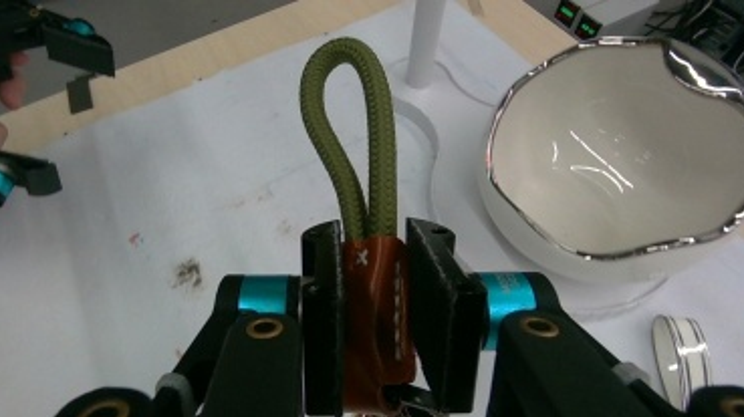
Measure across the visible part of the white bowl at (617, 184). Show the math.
Real size ≈ 13.2 cm
Edges: (616, 39), (616, 281)
Size in pixels = 281 − 39 = 242 px
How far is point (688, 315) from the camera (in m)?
0.270
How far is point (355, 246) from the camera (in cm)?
9.6
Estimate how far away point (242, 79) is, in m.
0.392
